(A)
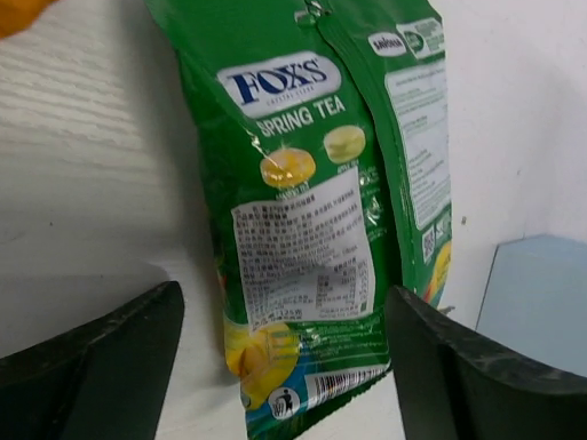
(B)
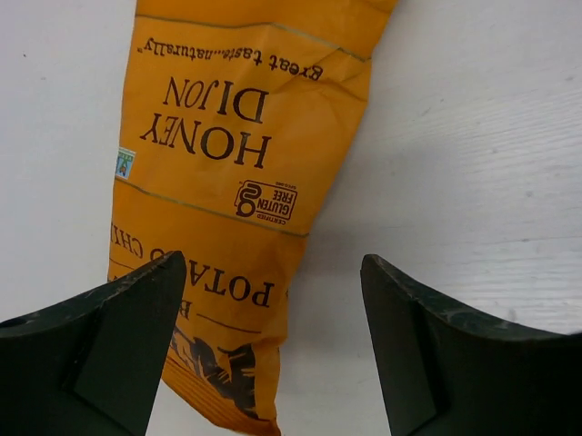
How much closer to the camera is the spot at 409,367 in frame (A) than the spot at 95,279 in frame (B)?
19.9 cm

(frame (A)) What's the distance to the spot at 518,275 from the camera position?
31.0 cm

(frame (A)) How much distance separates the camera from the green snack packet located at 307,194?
13.7 cm

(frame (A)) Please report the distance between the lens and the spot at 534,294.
30.3 cm

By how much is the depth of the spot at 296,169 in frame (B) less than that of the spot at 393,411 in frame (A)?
9.8 cm

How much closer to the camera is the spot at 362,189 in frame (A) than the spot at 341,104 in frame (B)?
3.4 cm

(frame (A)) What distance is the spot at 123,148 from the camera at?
12.8 cm

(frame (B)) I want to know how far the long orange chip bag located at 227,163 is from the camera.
19.2 cm

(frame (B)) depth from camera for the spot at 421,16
18.6 cm

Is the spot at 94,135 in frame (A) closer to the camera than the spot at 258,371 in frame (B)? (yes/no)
yes

